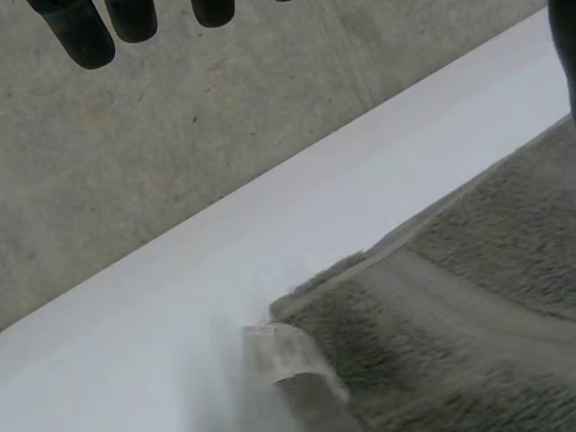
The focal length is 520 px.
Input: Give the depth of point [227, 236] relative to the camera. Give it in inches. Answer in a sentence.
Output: Its depth is about 20.5 inches.
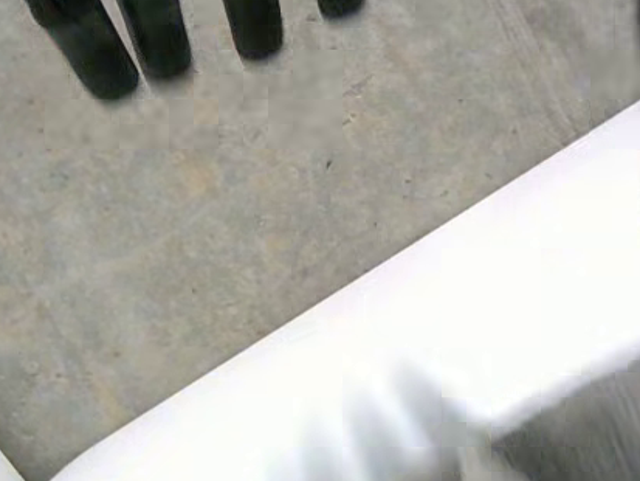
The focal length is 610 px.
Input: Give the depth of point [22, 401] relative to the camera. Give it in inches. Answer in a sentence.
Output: Its depth is about 20.5 inches.
